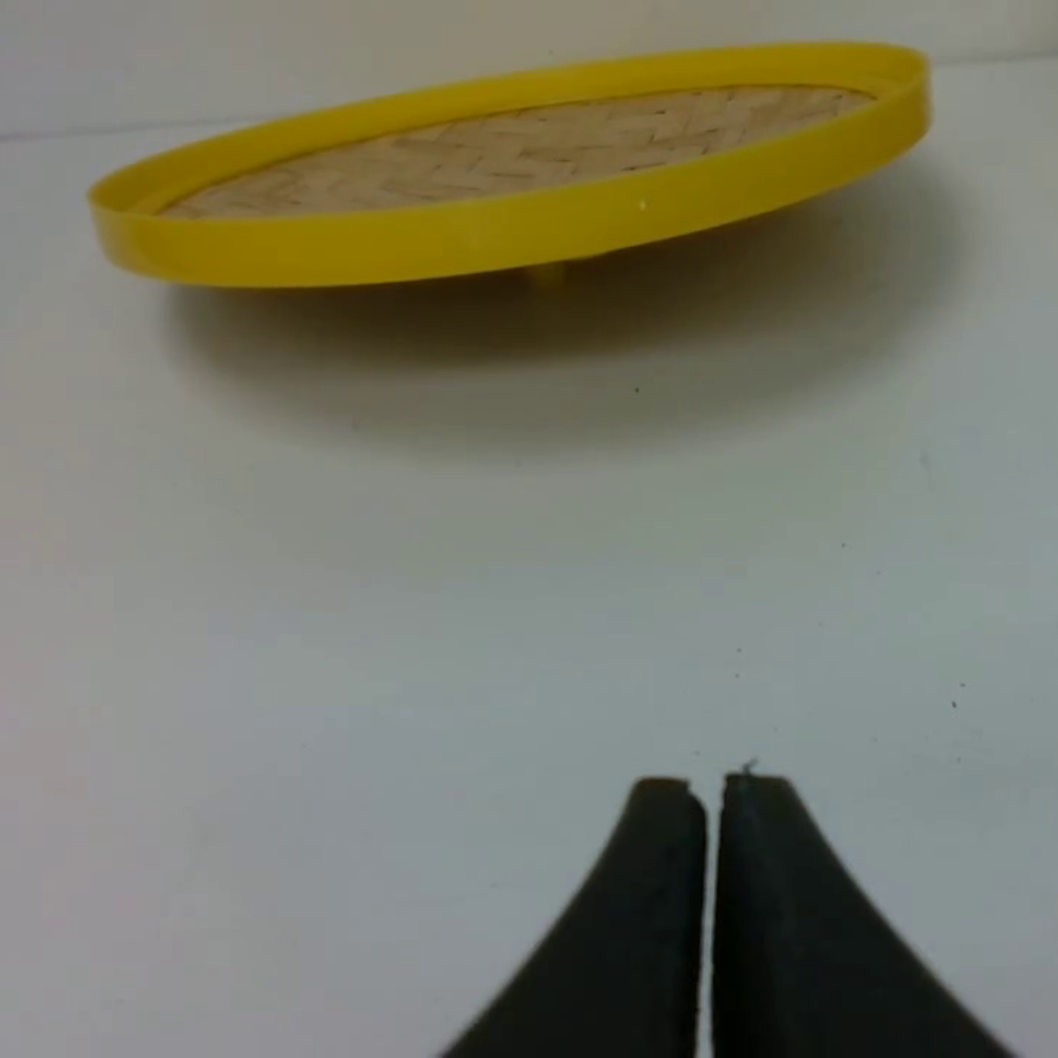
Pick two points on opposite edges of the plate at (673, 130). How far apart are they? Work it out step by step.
True size: about 22.7 cm
Opposite edges: (100, 240), (928, 102)
Size in the image = sqrt((928 - 100)^2 + (240 - 102)^2) = 839 px
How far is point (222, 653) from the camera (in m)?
0.315
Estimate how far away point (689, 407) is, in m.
0.382
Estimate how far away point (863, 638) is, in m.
0.311
